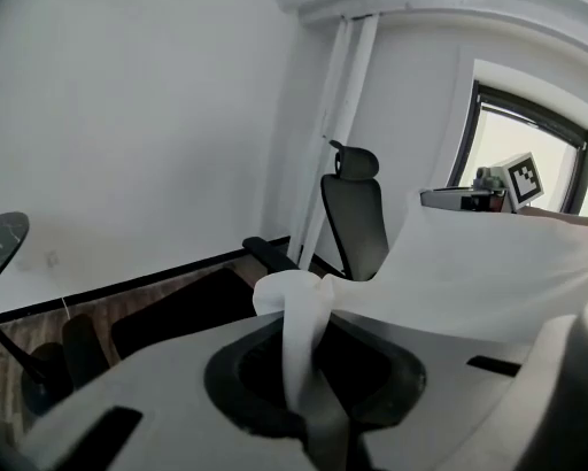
1. How far is it from the surface at (x=176, y=124) over to the surface at (x=309, y=218), in inches?
about 45.3 in
2. Estimate how far from the lens the surface at (x=244, y=136) is. Answer in inches.
about 42.6 in
3. Estimate the camera's range to the surface at (x=309, y=218). Answer in inches.
about 57.1 in
4. distance from camera to the surface at (x=400, y=188), in inches?
about 37.8 in
5. What's the distance from my viewpoint to the surface at (x=176, y=124), in inches?
about 30.6 in
6. What distance separates the surface at (x=357, y=174) from the surface at (x=207, y=178), in inches?
about 37.1 in
7. Do you think the surface at (x=292, y=210) or the surface at (x=207, y=178) is closer to the camera?
the surface at (x=207, y=178)
8. What's the distance to the surface at (x=357, y=174) from the camera position, in inches?
about 27.8 in
